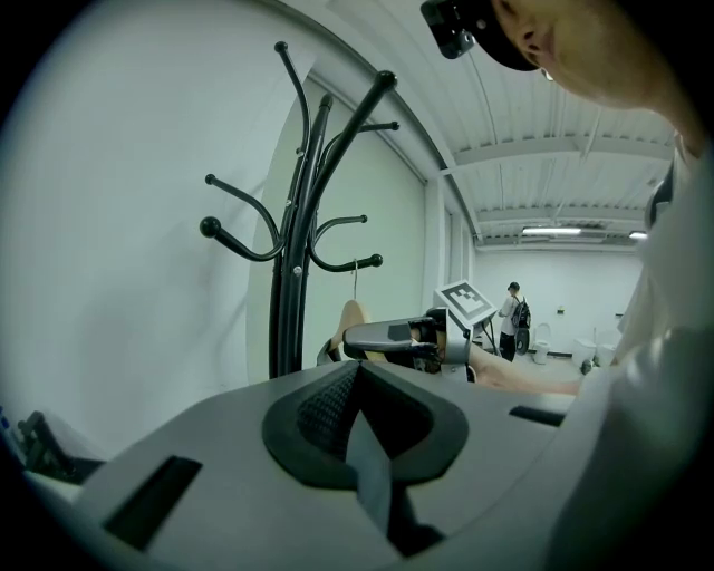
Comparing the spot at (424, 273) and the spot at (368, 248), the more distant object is the spot at (424, 273).
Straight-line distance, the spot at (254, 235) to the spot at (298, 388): 66.0 centimetres.
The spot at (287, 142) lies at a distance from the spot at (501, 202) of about 326.6 centimetres.
